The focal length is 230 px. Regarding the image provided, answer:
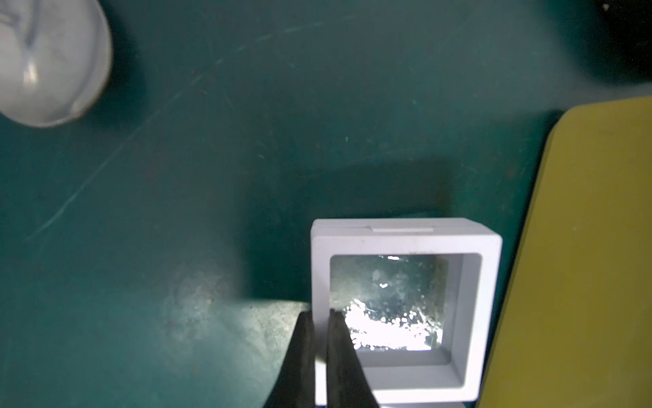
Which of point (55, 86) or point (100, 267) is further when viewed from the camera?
point (100, 267)

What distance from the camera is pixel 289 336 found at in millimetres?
103

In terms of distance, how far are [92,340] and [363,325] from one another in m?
0.109

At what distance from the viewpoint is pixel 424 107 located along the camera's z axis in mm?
94

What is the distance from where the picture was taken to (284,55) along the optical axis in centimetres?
8.2

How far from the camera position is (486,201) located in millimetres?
108

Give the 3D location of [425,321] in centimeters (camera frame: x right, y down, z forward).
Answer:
(4.7, 5.3, 10.5)

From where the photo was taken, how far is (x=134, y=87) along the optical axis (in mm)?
76

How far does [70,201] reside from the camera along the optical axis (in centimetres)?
7.9

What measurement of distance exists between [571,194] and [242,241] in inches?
5.31

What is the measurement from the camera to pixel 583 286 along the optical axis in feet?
0.286

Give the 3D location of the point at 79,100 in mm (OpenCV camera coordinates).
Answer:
(-73, -27, 68)

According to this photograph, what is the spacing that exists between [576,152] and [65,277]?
0.663ft

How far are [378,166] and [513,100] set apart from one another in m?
0.068

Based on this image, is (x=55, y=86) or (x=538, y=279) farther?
(x=538, y=279)

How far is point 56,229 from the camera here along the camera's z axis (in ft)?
0.262

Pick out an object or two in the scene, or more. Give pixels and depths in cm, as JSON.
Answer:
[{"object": "white brooch box", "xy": [406, 233], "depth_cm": 8.0}]
